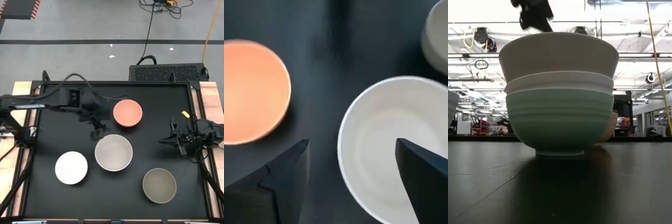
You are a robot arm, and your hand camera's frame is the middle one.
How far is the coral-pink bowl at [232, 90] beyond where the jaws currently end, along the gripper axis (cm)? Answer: About 23.0 cm along the axis.
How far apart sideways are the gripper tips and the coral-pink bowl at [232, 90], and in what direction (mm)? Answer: Roughly 183 mm to the left.
